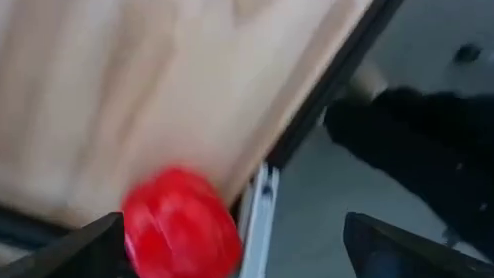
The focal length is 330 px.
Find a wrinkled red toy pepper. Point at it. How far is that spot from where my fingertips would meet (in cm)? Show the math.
Where the fingertips would meet: at (236, 225), depth ≈ 11.0 cm
Wrinkled red toy pepper: at (180, 230), depth ≈ 20.1 cm
Forward = object depth − fingertip depth = 20.1 − 11.0 = 9.1 cm
Right of the fingertips ≈ -2.6 cm
Down from the fingertips ≈ 1.9 cm
Total distance = √(forward² + right² + down²) = √(9.1² + (-2.6)² + 1.9²) = 9.7 cm
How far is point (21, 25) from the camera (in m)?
0.19
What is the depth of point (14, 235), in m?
0.23
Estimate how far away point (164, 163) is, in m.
0.24
